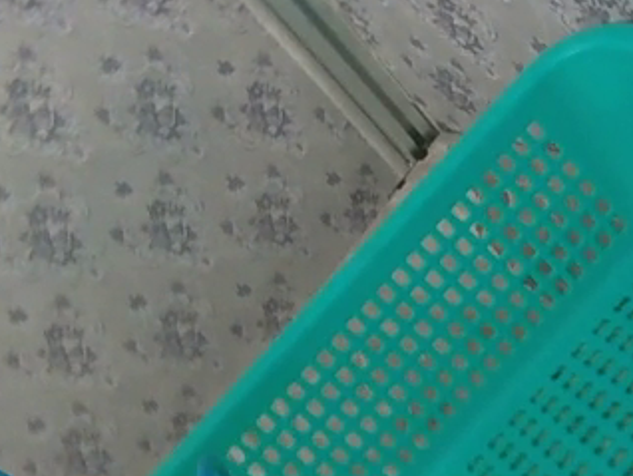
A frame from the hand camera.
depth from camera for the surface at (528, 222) 385 millimeters
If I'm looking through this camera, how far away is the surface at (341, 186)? 643 millimeters
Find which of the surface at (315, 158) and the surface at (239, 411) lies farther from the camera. The surface at (315, 158)
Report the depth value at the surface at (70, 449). 576 millimeters
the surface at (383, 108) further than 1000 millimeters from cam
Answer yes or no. No
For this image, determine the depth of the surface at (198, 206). 583 millimeters
